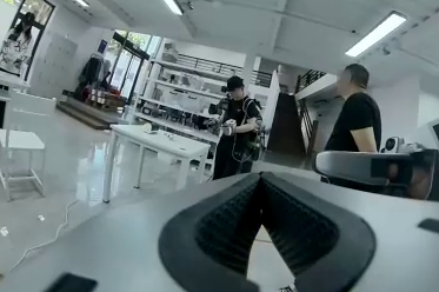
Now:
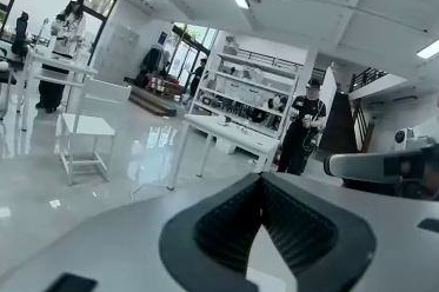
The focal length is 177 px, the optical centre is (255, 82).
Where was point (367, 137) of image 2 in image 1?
[313, 134]
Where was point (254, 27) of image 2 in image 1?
[193, 33]
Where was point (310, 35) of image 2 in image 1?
[246, 40]
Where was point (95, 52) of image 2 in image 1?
[33, 64]
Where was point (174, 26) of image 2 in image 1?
[115, 33]
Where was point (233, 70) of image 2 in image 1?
[173, 77]
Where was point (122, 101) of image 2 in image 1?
[50, 114]
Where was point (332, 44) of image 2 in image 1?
[269, 47]
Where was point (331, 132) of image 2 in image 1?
[278, 133]
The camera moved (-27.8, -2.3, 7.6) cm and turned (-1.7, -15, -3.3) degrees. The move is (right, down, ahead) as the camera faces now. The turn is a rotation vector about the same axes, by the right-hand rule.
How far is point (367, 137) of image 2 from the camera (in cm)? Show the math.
In image 1: (313, 134)
Lens distortion: too large to triangulate
Depth ≈ 453.1 cm
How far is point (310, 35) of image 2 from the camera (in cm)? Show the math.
In image 1: (246, 40)
Lens distortion: small
With the camera's turn undone = (246, 40) rotated by (1.7, 15, 3.3) degrees = (296, 34)
Disparity in x = 296 - 310 = -14 px
Pixels from centre = 296 - 255 = 41 px
Depth = (focal length · move right - pixels from centre · move ahead) / disparity = (177 · (-27.8) - 41 · 7.6) / (-14) = (-4920.6 - 311.6) / (-14) = -5232.2 / (-14) = 373.7 cm
